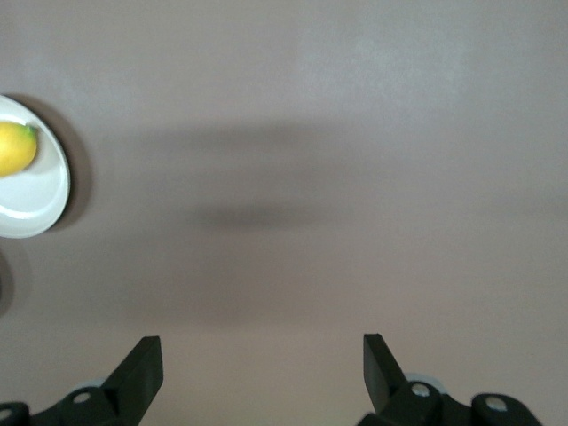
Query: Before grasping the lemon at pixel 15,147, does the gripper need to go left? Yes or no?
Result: yes
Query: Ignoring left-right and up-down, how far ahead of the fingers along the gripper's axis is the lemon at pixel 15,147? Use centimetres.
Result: Projected onto the approach axis, the distance from the fingertips to the lemon at pixel 15,147 comes to 28.0cm.
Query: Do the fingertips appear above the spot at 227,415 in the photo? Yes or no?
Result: Yes.
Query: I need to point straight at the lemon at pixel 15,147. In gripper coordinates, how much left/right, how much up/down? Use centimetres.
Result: The in-plane displacement from the gripper axis to the lemon at pixel 15,147 amounts to 32.6cm left and 11.2cm up.
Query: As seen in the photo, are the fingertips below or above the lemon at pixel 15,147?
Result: In the photo, the fingertips are below the lemon at pixel 15,147.
